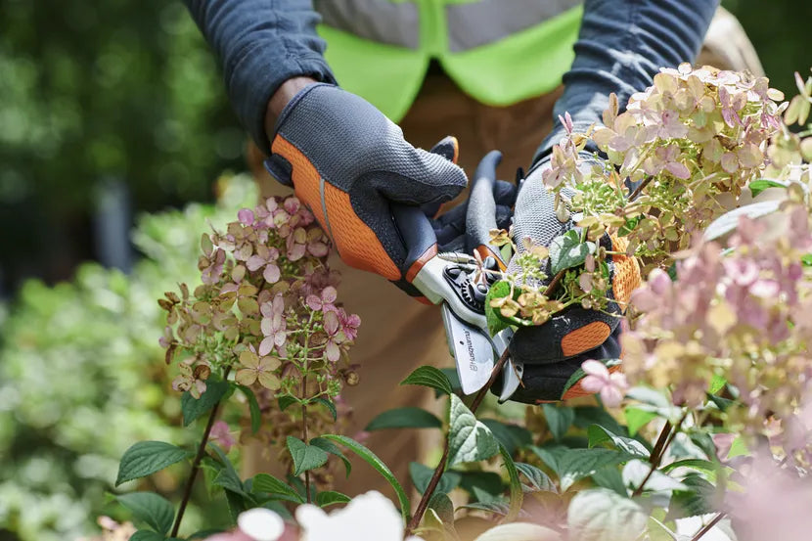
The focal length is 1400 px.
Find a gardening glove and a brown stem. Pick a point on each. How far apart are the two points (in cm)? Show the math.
Gardening glove: pixel (574, 321), depth: about 93.2 cm
Brown stem: pixel (445, 448), depth: about 95.5 cm
Offset in the image plane: about 12.2 cm
Depth offset = 95.5 - 93.2 = 2.3 cm
Straight-line distance = sqrt(offset in the image plane^2 + depth offset^2) = sqrt(12.2^2 + 2.3^2) = 12.4 cm
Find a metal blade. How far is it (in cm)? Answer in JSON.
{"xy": [468, 351], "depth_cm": 97.3}
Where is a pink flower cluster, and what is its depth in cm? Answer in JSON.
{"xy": [262, 306], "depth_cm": 99.2}
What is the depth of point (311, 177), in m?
1.082
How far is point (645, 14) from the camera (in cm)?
113.3
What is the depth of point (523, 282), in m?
0.906
